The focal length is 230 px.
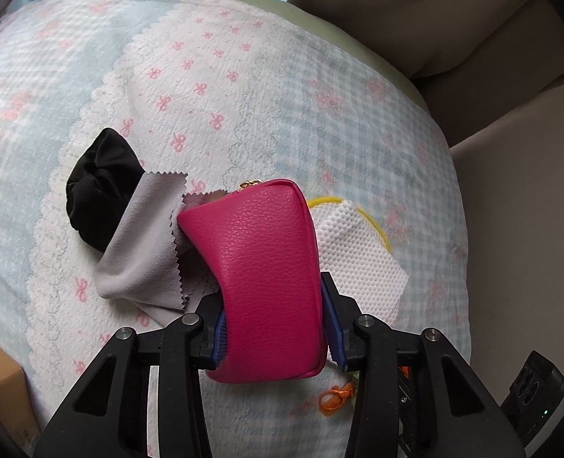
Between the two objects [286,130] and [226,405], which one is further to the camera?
[286,130]

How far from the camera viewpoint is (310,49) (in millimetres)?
239

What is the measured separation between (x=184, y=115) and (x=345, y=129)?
0.16 meters

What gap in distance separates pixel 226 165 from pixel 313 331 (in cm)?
12.8

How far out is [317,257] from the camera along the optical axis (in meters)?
0.10

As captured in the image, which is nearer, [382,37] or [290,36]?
[290,36]

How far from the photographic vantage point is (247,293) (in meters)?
0.09

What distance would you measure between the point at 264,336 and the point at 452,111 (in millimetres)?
653

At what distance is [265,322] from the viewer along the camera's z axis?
0.304ft

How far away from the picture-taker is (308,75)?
225mm

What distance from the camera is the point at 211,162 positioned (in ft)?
0.52

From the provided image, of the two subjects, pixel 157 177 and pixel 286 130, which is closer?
pixel 157 177

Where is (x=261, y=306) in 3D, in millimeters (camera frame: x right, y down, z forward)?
(-9, 33, 93)

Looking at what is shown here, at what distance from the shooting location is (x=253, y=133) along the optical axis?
0.18 meters

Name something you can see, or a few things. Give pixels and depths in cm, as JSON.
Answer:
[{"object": "pebbled magenta leatherette pouch", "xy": [264, 267], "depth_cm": 9.6}, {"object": "quilted bedspread", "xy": [242, 84], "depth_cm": 18.5}]

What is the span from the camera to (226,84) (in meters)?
0.18

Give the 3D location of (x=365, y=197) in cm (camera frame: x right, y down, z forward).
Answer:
(8.3, -3.1, 21.6)

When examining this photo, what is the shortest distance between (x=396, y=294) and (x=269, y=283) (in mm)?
126
